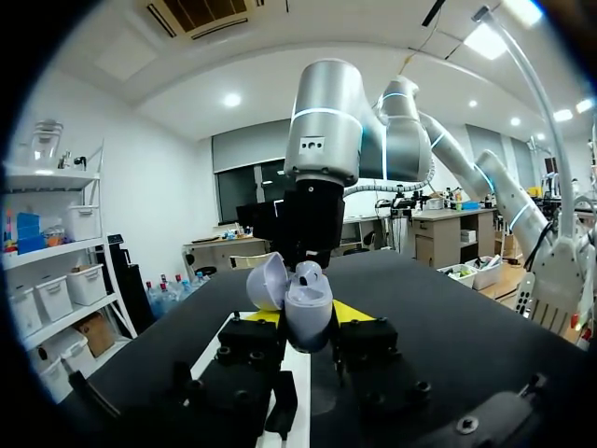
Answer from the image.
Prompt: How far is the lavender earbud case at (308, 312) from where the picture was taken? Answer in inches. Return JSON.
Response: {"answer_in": 3.7}

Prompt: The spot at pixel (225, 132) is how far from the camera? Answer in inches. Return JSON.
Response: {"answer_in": 112.9}

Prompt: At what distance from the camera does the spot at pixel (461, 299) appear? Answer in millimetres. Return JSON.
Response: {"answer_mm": 258}

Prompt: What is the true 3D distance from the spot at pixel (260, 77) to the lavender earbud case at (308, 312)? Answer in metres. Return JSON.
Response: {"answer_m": 2.379}

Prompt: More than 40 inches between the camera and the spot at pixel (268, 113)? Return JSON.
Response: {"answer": true}

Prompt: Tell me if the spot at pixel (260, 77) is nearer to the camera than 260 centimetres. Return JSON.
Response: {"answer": true}

